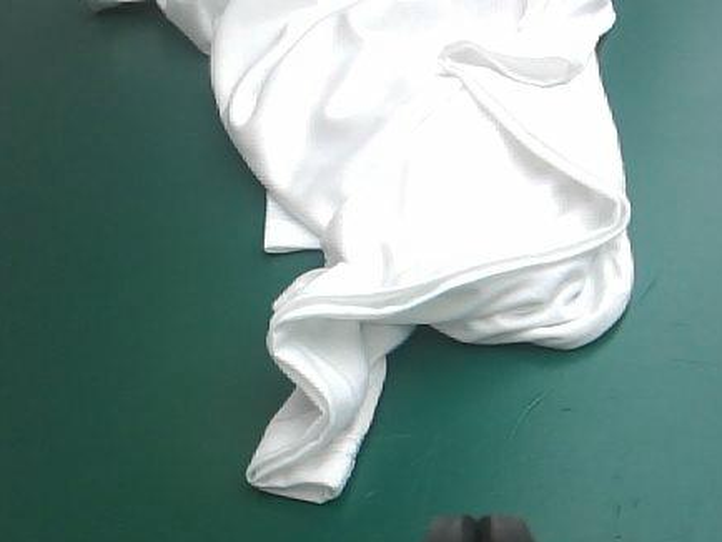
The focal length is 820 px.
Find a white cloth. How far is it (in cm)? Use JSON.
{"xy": [418, 216], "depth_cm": 38.6}
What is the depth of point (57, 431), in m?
0.331
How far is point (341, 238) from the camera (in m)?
0.364
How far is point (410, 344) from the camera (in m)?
0.353
